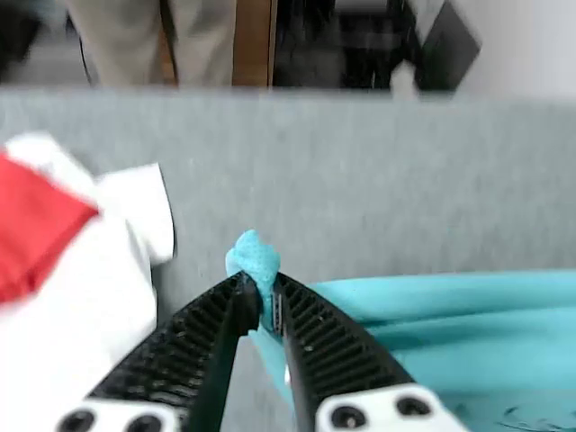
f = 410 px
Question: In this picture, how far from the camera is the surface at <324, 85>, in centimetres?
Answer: Looks like 132.1 cm.

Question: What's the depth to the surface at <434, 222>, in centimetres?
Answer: I'd estimate 43.2 cm.

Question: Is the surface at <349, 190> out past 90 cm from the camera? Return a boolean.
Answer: false

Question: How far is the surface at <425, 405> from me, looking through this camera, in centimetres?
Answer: It's roughly 7.4 cm from the lens.

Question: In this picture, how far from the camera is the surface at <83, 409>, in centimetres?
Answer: Somewhere near 7.3 cm.

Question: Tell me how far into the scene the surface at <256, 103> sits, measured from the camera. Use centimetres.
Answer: The depth is 52.3 cm.

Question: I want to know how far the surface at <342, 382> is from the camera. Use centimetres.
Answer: Somewhere near 8.4 cm.

